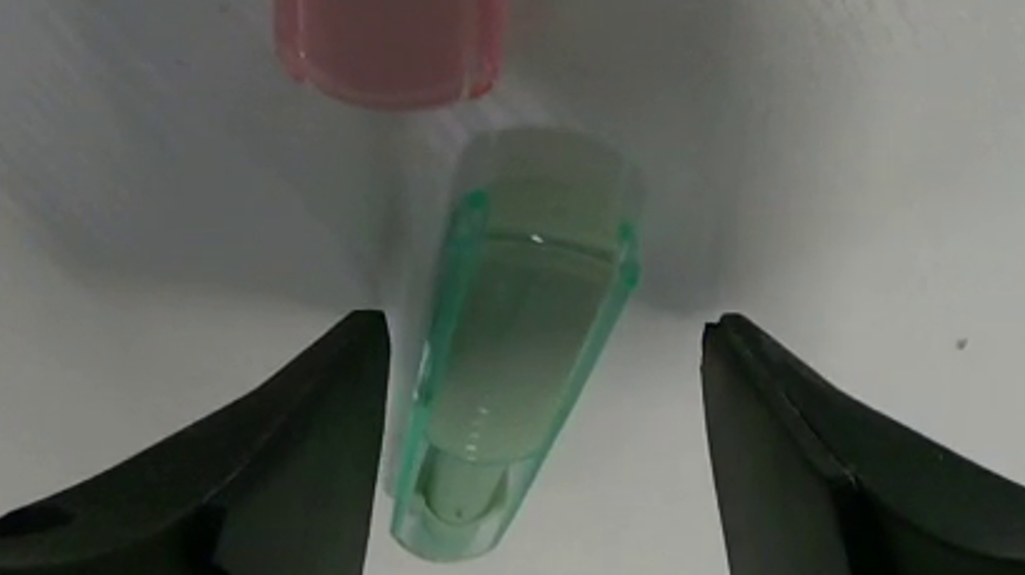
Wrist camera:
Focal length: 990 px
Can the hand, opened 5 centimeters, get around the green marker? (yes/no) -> Yes.
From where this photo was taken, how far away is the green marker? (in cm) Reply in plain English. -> I'd say 13.2 centimeters.
